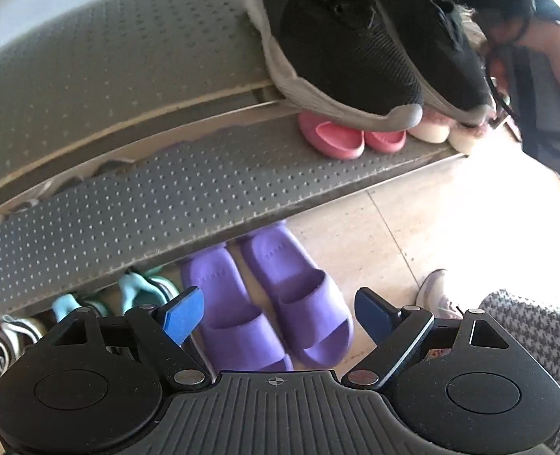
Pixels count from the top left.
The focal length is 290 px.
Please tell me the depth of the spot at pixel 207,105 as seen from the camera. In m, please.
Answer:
Depth: 0.192 meters.
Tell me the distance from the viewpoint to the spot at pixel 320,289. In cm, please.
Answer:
Somewhere near 37.9 centimeters.
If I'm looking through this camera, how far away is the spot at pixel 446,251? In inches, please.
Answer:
That's 20.5 inches.
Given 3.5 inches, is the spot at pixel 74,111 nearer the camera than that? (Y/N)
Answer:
N
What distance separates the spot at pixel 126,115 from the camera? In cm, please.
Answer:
17.9 centimeters, roughly.
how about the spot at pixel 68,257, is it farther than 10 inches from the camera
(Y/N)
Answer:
Y
